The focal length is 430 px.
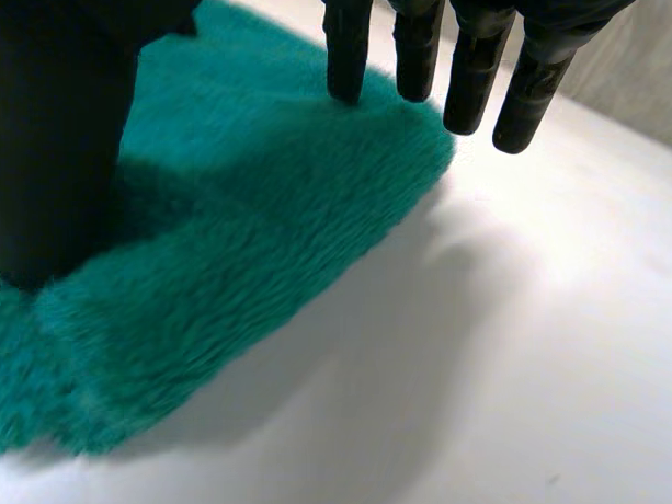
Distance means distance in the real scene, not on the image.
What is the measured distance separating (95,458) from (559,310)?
0.805 feet

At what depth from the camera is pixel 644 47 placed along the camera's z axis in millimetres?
493

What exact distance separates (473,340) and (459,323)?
0.036ft

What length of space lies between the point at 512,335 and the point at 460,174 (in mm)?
143

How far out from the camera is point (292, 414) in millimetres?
184

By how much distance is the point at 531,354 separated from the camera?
0.754ft

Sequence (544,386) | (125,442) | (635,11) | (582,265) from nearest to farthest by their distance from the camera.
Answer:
(125,442)
(544,386)
(582,265)
(635,11)

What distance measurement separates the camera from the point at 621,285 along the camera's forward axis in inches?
11.10

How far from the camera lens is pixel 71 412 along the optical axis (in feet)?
0.50

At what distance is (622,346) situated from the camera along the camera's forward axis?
0.807 ft

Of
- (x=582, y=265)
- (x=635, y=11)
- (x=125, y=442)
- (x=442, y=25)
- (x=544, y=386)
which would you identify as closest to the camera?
(x=125, y=442)

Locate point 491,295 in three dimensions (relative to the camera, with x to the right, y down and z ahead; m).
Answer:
(0.091, 0.025, 0.254)

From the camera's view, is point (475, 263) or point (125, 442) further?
point (475, 263)

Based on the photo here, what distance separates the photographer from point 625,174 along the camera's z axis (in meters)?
0.40

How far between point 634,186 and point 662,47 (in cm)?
22.3

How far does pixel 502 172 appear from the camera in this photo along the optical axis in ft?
1.14

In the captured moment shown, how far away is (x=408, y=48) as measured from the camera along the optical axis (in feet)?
0.88

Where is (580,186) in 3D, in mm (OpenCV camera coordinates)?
(199, -53, 352)

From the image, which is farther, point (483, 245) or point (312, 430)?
point (483, 245)

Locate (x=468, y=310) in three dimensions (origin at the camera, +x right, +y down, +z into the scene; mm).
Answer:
(74, 33, 243)

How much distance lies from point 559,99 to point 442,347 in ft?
1.47

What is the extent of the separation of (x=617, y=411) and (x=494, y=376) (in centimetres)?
6.3

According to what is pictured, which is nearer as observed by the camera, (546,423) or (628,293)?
(546,423)
